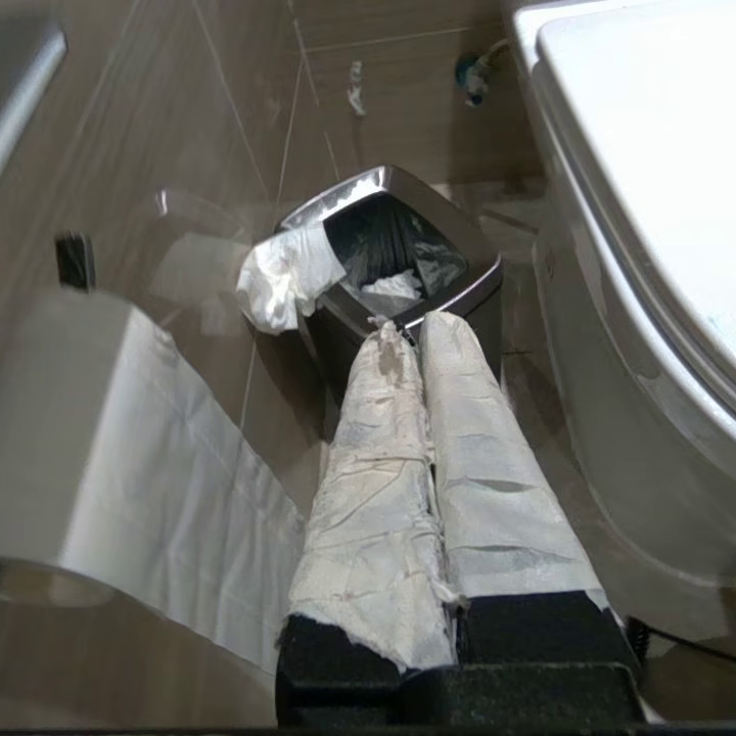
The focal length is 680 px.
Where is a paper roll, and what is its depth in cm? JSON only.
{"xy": [112, 492], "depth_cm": 23.8}
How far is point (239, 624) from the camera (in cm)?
33.5
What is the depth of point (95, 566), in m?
0.222
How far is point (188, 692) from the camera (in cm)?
49.6
